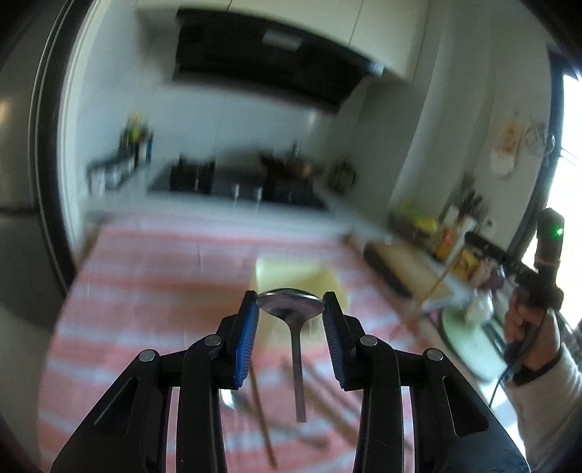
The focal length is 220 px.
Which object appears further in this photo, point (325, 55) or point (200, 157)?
point (200, 157)

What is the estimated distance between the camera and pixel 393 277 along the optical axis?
643mm

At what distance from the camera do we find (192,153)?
106.0 centimetres

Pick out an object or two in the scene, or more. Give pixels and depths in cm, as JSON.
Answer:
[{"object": "striped cloth", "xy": [145, 291], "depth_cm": 40.6}, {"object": "metal spoon", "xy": [297, 349], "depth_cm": 10.8}, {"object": "cream utensil holder", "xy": [291, 273], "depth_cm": 44.9}]

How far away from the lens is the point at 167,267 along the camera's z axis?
19.24 inches

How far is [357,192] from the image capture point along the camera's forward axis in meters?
1.20

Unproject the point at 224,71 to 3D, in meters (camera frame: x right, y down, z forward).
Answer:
(-0.299, -0.779, 0.788)

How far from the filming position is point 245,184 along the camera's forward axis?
956mm

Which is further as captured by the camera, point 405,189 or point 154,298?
point 405,189

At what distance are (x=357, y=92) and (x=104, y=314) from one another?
1.52 m

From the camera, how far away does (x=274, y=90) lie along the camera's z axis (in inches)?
36.42

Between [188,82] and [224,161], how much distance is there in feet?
1.62

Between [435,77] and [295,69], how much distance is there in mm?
667

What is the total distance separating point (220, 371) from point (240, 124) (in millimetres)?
1219

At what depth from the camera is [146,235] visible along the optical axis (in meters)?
0.56

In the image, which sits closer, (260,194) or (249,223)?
(249,223)

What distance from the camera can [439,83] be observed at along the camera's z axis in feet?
2.23

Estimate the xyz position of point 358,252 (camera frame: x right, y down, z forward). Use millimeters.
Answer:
(260, 42, 814)
